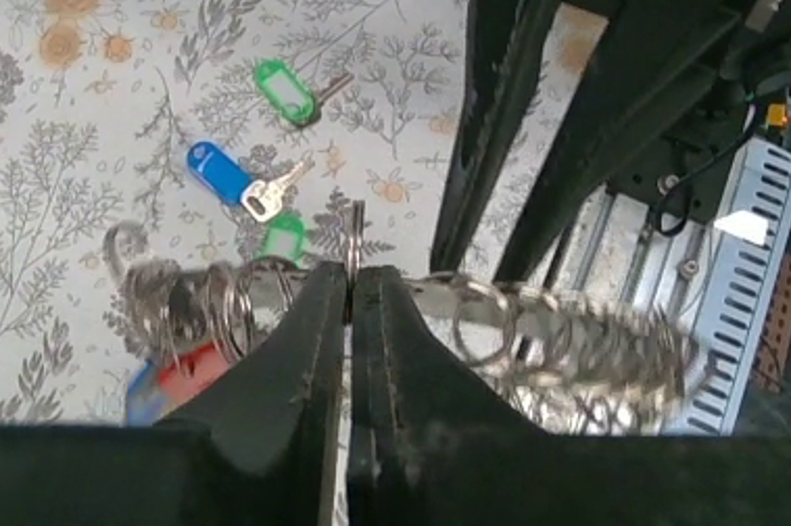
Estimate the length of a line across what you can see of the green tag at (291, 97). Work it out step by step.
Physical size ~ 5.3 cm
Opposite edges: (257, 63), (312, 118)
Size in the image = sqrt((312 - 257)**2 + (118 - 63)**2) = 78 px
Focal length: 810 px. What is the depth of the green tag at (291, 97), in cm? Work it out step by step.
Distance from the camera = focal length * physical size / size in the image = 810 * 5.3 / 78 = 55.0 cm
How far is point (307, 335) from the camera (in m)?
0.104
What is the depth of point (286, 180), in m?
0.518
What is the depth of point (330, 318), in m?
0.111
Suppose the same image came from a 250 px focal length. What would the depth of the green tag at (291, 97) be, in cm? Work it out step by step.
Distance from the camera = focal length * physical size / size in the image = 250 * 5.3 / 78 = 17.0 cm
